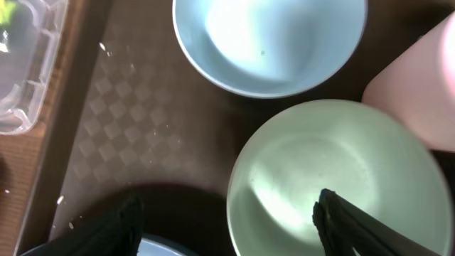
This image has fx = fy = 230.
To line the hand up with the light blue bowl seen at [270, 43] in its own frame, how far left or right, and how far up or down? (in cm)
3.5 centimetres to the right, 5.6 centimetres up
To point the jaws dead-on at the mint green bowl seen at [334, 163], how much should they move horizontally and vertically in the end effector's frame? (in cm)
8.0 centimetres to the right, 2.4 centimetres down
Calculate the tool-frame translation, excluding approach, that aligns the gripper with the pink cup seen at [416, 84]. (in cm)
9.6 centimetres to the right, 4.3 centimetres up
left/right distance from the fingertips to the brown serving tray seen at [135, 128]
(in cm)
7.3 centimetres to the left
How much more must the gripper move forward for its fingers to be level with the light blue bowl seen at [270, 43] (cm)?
12.5 centimetres
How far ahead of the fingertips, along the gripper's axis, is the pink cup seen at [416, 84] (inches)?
1.6 inches
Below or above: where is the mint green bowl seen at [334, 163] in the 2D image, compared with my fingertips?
above
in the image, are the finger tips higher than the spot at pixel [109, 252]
yes
